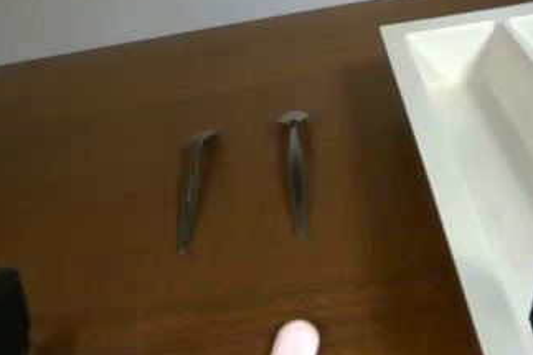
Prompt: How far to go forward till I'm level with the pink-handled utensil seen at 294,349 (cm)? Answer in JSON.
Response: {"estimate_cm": 10.8}

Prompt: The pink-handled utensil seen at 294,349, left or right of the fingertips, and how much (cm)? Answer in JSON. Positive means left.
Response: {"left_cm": -0.5}

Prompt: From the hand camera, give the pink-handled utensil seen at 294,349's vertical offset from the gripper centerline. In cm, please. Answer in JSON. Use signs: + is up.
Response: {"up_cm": -14.6}

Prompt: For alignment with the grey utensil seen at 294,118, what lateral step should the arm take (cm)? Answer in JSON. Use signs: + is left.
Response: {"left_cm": -0.8}

